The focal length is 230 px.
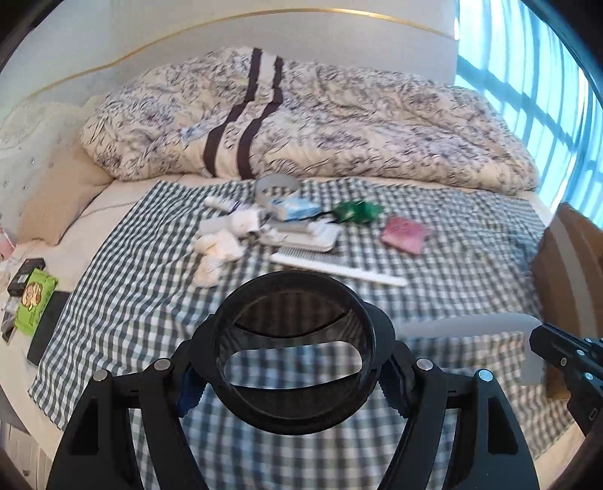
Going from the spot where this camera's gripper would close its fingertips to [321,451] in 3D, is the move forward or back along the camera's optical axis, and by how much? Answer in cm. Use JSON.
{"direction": "forward", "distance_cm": 1.9}

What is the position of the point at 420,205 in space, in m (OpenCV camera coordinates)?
(0.242, -0.100, 0.387)

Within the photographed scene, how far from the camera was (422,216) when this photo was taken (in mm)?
368

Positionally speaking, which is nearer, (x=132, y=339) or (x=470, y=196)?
(x=132, y=339)

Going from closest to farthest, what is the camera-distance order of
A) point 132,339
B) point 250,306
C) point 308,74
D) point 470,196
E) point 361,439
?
1. point 250,306
2. point 361,439
3. point 132,339
4. point 470,196
5. point 308,74

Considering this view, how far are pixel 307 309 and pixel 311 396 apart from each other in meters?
0.036

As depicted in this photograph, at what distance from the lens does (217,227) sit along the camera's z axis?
0.341m

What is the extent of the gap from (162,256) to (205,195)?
0.188 m

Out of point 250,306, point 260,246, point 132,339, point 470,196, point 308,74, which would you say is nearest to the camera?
point 250,306

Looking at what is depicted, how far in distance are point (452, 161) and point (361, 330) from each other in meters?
0.552

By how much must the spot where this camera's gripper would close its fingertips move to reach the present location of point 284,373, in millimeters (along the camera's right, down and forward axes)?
(-8, 79, 79)

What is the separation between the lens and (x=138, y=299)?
269 millimetres

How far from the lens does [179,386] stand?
65mm

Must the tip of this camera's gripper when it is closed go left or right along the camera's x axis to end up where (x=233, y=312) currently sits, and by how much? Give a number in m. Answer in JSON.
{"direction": "left", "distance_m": 0.023}

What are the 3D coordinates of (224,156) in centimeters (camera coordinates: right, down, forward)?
(-16.0, -23.7, 48.7)

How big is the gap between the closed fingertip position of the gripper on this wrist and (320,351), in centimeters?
11.2

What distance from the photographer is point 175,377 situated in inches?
2.70

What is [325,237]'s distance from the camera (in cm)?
31.4

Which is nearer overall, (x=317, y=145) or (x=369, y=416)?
(x=369, y=416)

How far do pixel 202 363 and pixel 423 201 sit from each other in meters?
0.464

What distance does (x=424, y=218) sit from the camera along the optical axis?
14.40 inches

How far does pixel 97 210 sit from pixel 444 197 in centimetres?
85.8

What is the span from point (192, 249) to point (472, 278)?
0.430 metres

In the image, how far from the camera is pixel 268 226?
33.9 centimetres

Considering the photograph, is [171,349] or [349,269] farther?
[349,269]

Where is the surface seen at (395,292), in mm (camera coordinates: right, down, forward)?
(125, 42, 263)

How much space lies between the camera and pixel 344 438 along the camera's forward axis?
15.8 centimetres
